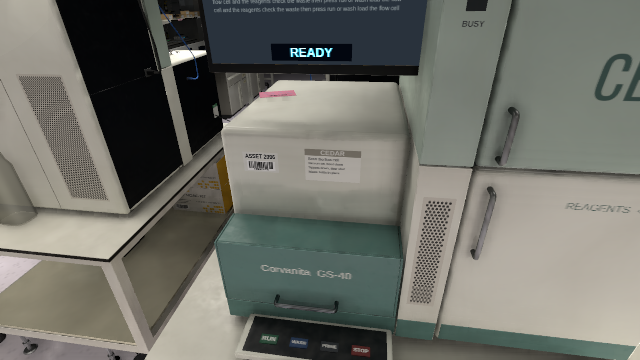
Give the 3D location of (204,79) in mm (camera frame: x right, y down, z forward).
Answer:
(-747, -650, 2136)

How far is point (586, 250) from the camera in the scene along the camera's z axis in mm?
732

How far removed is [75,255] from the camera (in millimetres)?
1319

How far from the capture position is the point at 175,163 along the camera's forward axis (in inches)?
73.60

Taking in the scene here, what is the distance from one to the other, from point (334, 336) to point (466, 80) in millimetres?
740

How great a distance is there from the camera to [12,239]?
1.414 meters

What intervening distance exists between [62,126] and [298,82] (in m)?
0.973

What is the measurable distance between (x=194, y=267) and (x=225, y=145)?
144.8 centimetres

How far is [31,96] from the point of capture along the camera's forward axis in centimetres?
129.2

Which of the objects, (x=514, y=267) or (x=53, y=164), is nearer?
(x=514, y=267)

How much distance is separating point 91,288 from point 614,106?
241.3 centimetres

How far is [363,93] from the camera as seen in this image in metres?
1.176

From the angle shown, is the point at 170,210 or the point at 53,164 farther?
the point at 170,210

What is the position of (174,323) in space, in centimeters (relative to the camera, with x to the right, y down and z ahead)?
(-45.6, 45.0, 103.6)

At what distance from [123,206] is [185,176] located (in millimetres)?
431

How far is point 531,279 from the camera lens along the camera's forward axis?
31.20 inches

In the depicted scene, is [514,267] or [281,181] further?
[281,181]

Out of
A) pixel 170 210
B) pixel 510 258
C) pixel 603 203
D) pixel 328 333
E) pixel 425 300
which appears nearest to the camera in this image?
pixel 603 203

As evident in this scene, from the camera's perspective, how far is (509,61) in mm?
575

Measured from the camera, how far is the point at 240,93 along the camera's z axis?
549.0 centimetres

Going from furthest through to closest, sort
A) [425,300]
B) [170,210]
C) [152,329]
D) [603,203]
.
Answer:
[170,210] > [152,329] > [425,300] > [603,203]

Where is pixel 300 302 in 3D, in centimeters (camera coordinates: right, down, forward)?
(-5.6, 35.4, 95.4)

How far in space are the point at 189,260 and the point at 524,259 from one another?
191.5cm
